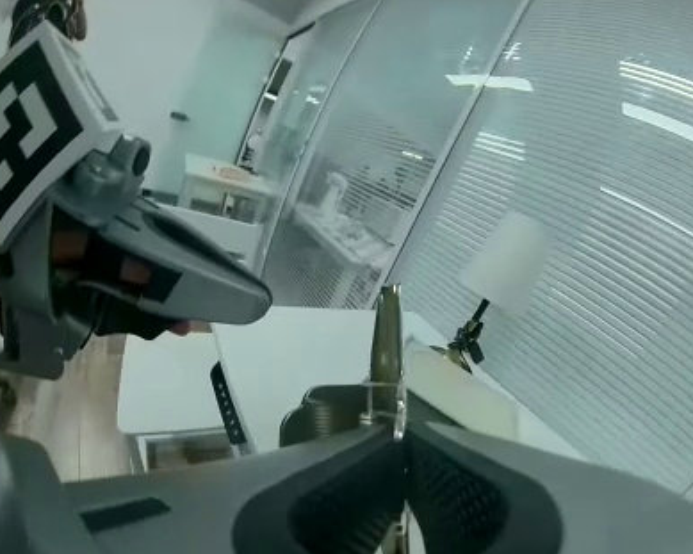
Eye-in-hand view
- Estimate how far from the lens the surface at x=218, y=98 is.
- I'd say 270.9cm.
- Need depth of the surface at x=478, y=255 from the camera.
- Roughly 48.7cm.
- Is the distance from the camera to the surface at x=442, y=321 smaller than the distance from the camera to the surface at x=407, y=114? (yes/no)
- yes
